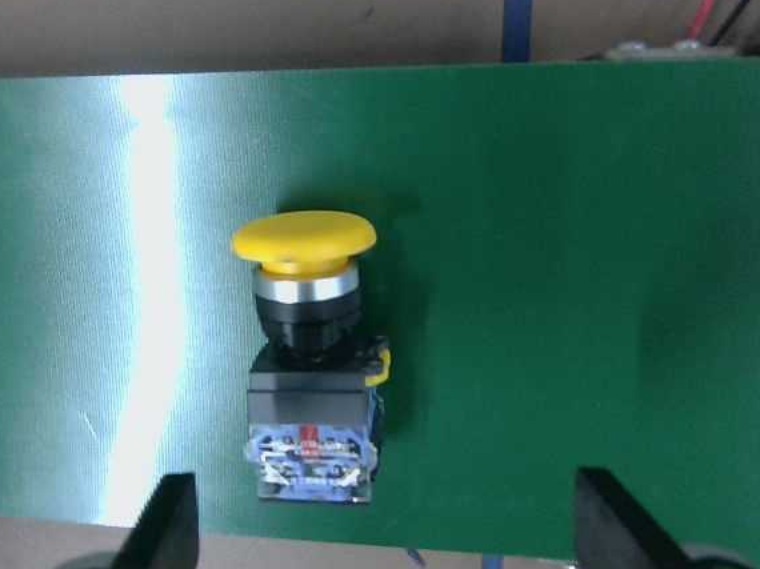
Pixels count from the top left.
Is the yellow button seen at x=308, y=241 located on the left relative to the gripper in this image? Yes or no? Yes
